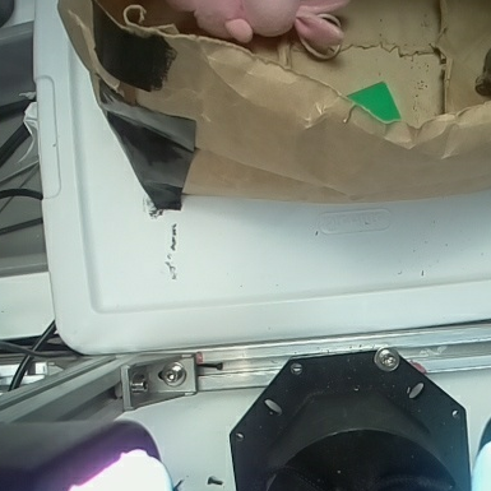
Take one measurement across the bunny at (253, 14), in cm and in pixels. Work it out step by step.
Physical size: about 10.5 cm
Opposite edges: (175, 9), (338, 20)
Size in the image = sqrt((338 - 175)^2 + (20 - 9)^2) = 163 px
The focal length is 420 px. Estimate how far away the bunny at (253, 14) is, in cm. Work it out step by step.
Depth = focal length * physical size / size in the image = 420 * 10.5 / 163 = 27.1 cm
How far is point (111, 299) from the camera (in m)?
0.293
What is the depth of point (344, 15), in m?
0.279
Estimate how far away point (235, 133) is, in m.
0.176
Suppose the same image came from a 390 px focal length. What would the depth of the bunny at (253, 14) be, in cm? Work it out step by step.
Depth = focal length * physical size / size in the image = 390 * 10.5 / 163 = 25.1 cm
